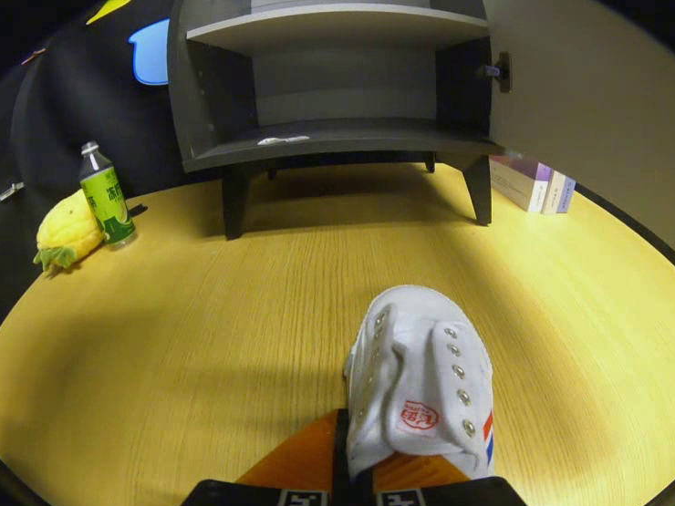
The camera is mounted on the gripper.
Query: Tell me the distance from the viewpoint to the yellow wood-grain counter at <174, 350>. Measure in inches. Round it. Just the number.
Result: 9
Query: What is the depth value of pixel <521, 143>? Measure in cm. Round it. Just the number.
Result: 25
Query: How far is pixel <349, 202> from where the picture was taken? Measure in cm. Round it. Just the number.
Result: 45
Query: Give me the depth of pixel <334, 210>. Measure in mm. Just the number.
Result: 430
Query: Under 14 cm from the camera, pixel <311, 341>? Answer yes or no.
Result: no
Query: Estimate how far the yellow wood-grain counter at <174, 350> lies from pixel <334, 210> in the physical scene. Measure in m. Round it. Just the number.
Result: 0.30
